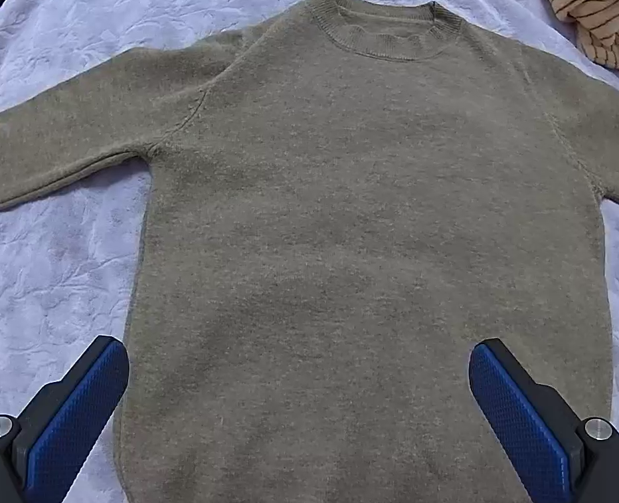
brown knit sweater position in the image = (x=359, y=206)
